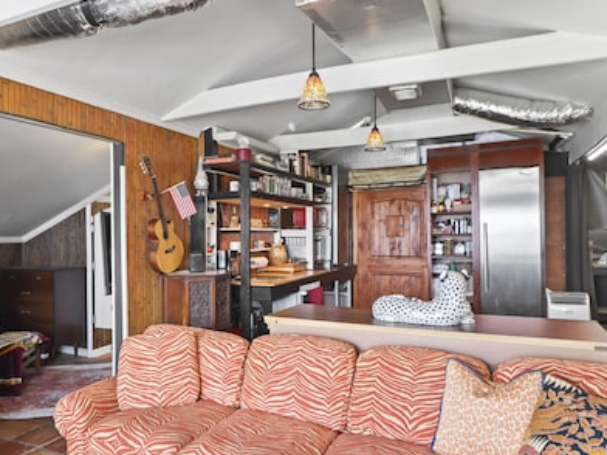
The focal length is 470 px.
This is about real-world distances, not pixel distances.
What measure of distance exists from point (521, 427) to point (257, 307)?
9.77 feet

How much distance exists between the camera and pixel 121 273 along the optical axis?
3808 mm

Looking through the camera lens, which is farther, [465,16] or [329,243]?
[329,243]

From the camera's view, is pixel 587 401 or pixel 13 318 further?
pixel 13 318

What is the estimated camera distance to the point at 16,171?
4009 mm

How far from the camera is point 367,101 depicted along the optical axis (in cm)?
551

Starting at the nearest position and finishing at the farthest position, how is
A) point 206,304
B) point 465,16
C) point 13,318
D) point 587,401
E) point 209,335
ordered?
1. point 587,401
2. point 209,335
3. point 465,16
4. point 206,304
5. point 13,318

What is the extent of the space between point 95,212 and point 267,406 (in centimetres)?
377

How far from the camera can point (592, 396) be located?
178 cm

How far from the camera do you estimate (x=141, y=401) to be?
7.75ft

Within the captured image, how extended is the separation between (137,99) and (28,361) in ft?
8.66

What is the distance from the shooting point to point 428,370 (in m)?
2.15

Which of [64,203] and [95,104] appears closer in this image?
[95,104]

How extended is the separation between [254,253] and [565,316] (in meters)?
3.11

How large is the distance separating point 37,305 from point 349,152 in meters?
4.37

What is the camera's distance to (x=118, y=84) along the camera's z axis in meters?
3.53

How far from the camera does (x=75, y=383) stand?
159 inches

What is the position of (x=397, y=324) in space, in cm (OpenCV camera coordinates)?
(50, 54, 262)

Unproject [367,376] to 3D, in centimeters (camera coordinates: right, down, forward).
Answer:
(30, 71, 224)

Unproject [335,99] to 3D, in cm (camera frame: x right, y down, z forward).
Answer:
(31, -134, 515)

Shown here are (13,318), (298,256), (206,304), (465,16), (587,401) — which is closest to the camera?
(587,401)

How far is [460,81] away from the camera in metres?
4.75

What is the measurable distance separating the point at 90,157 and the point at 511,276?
457 centimetres
